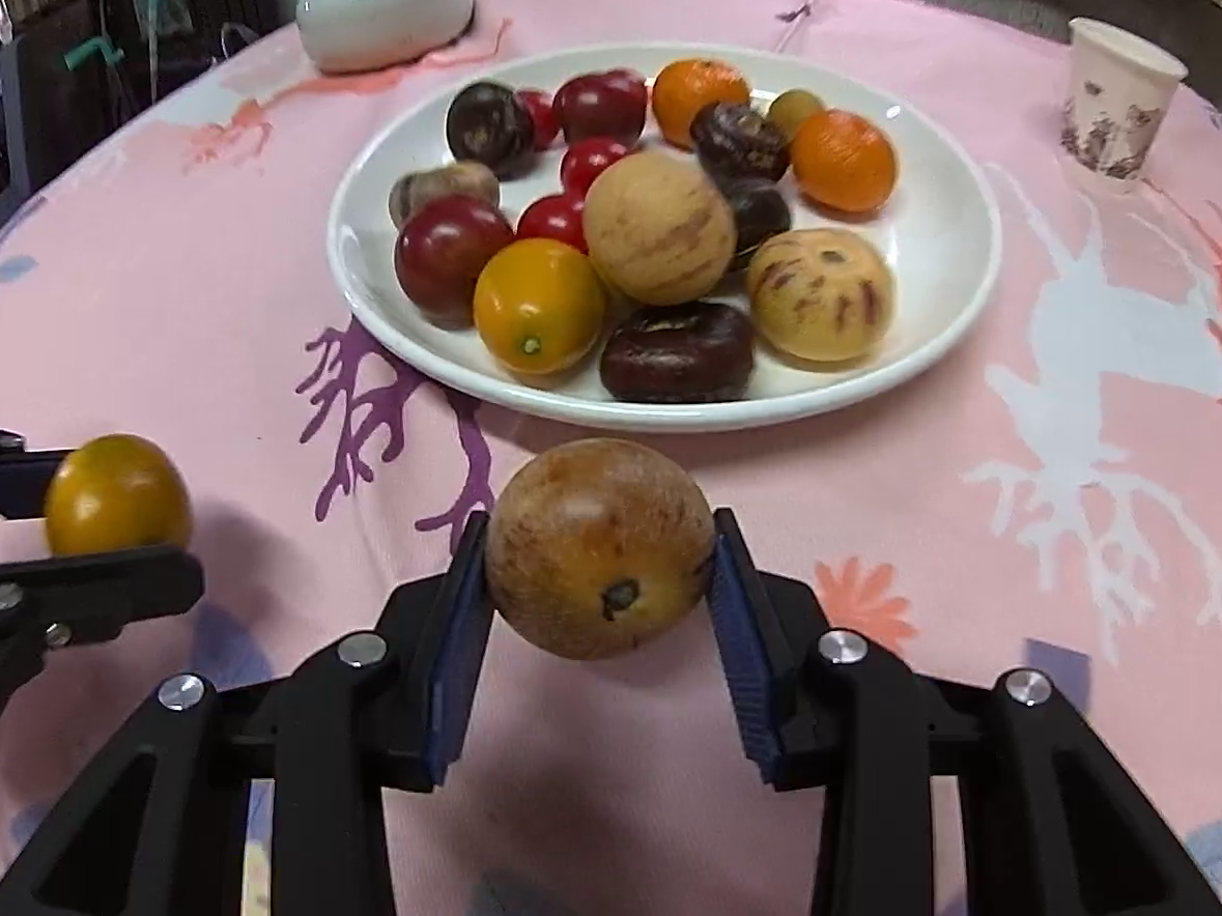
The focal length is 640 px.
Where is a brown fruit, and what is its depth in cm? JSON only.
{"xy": [599, 534], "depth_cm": 9.9}
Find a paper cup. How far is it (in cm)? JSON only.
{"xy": [1117, 141], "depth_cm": 24.1}
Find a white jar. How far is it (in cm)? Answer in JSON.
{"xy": [380, 1], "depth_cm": 37.0}
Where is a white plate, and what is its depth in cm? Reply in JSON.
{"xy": [938, 225], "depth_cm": 22.1}
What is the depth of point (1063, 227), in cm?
23.8
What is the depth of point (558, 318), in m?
0.17
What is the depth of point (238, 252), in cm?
26.3
